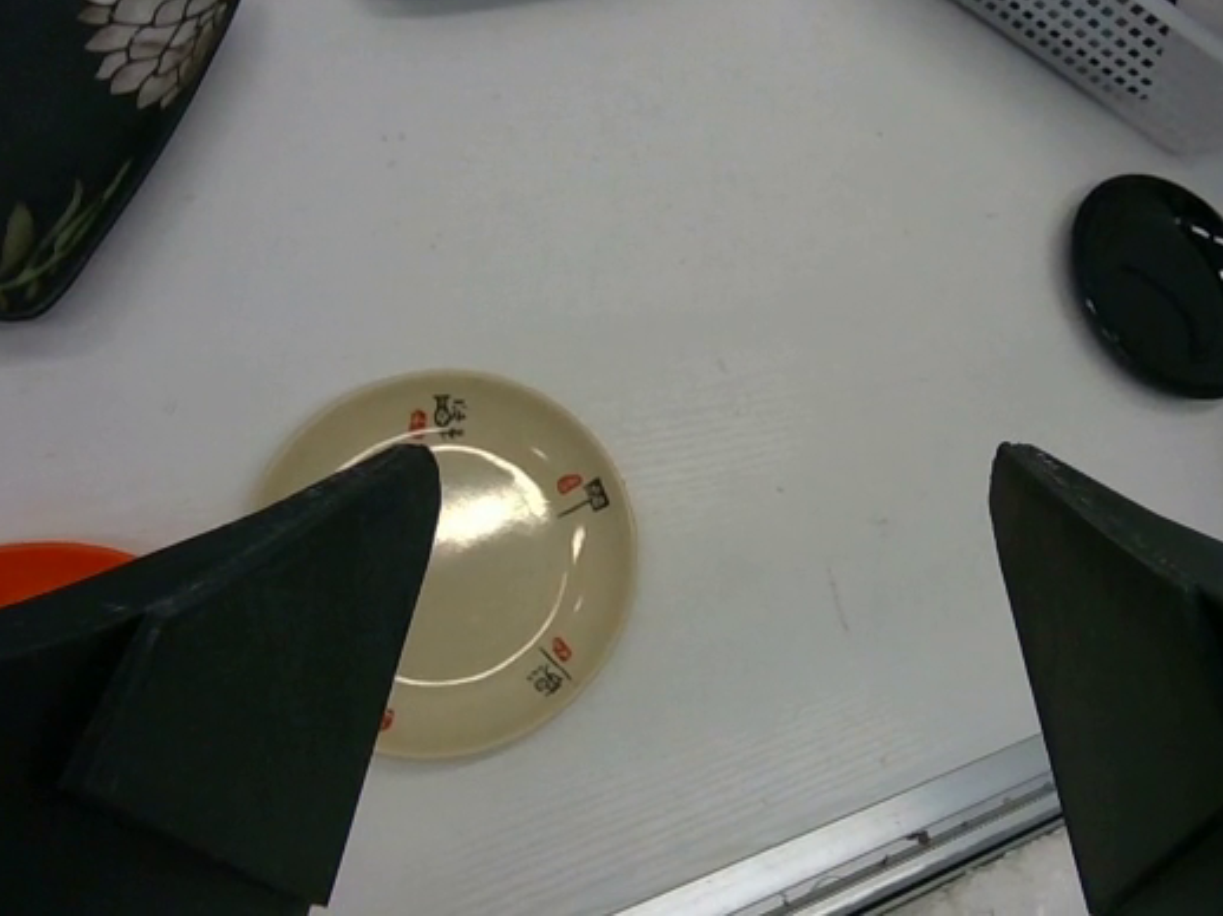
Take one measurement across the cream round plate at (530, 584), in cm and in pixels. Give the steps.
Real size ≈ 14.9 cm
Edge pixels: (391, 381), (547, 719)
Size in pixels = √((547 − 391)² + (719 − 381)²) = 372 px
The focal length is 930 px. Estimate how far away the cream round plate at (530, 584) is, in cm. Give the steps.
Depth = focal length × real size ÷ size in pixels = 930 × 14.9 ÷ 372 = 37.2 cm
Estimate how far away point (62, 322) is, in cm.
35.2
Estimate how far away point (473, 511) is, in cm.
37.9
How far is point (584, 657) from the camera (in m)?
0.371
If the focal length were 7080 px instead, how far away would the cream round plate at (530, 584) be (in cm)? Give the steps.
Depth = focal length × real size ÷ size in pixels = 7080 × 14.9 ÷ 372 = 283.6 cm
